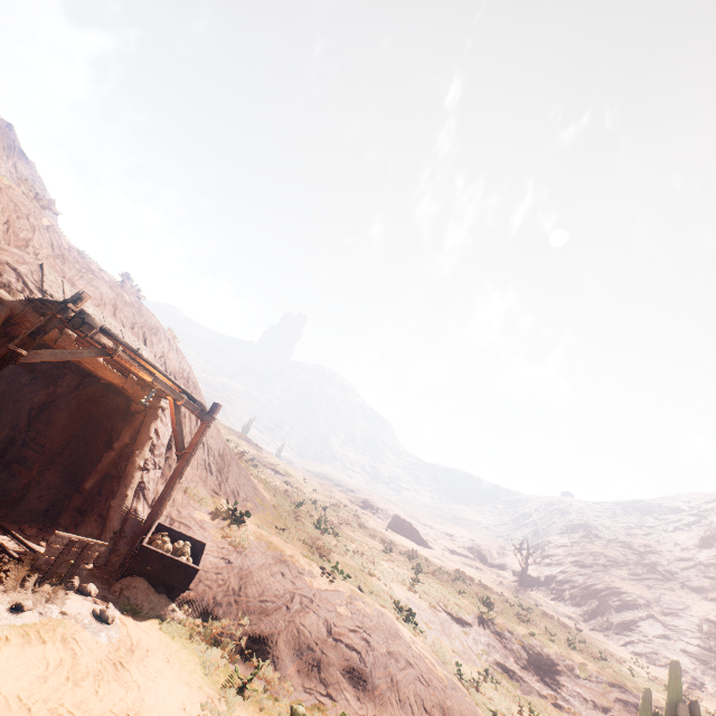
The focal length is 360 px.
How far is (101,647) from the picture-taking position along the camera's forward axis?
621 cm

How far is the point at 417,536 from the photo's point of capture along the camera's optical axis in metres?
51.2

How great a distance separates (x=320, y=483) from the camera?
6209 centimetres

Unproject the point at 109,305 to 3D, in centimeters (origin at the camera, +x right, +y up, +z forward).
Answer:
(-852, 178, 1225)

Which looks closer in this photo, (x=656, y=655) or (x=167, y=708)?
(x=167, y=708)

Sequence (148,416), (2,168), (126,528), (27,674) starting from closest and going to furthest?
(27,674) → (126,528) → (148,416) → (2,168)

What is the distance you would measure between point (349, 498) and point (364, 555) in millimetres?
44290

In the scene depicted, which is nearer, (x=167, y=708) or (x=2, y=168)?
(x=167, y=708)

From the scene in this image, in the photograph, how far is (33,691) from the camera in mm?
4598

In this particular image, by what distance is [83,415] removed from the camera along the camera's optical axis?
38.8ft

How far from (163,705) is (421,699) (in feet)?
21.5

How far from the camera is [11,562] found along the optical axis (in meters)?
6.35

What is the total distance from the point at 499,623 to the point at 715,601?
46.7 meters

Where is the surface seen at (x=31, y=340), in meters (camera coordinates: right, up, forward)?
(-6.18, 0.33, 6.78)

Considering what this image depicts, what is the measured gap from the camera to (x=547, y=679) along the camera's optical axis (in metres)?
17.5

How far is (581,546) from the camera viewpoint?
195ft

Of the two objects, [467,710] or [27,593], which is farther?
[467,710]

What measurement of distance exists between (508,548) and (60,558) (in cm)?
7429

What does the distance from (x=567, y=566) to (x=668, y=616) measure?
14.6 m

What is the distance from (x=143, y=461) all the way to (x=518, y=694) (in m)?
18.4

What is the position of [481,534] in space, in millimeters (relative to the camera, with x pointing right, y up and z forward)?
(25898, -36914, 75000)

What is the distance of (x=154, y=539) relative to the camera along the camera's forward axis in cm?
902

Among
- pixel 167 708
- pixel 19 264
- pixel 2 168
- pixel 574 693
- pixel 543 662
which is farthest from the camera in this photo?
pixel 2 168
